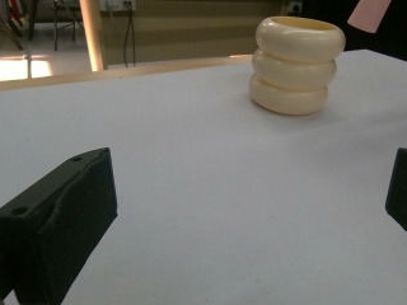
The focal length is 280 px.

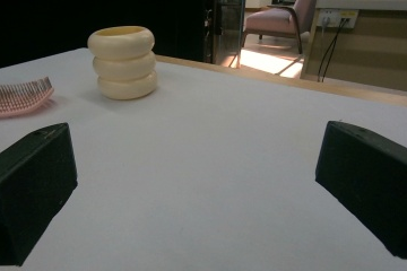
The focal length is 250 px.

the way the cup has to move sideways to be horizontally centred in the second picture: right.
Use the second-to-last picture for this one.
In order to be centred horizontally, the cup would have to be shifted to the left.
